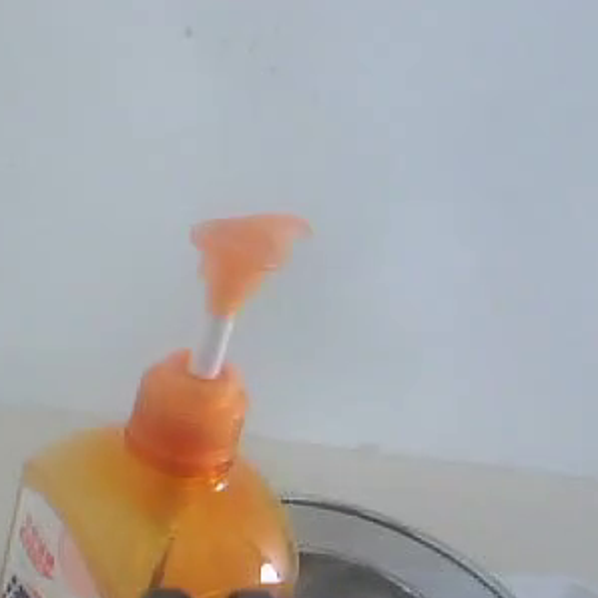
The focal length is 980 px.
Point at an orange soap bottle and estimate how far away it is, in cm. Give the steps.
Position in the image: (145, 504)
Edge pixels: (24, 469), (295, 564)
Apparent size = √((295 - 24)² + (564 - 469)²) = 287 px
Physical size ≈ 9.6 cm
Distance from the camera = focal length × physical size / apparent size = 980 × 9.6 / 287 = 32.8 cm
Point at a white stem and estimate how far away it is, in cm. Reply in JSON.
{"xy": [209, 360], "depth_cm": 29.5}
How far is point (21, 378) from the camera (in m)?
0.719
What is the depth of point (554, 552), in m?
0.754
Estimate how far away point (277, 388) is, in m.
0.761
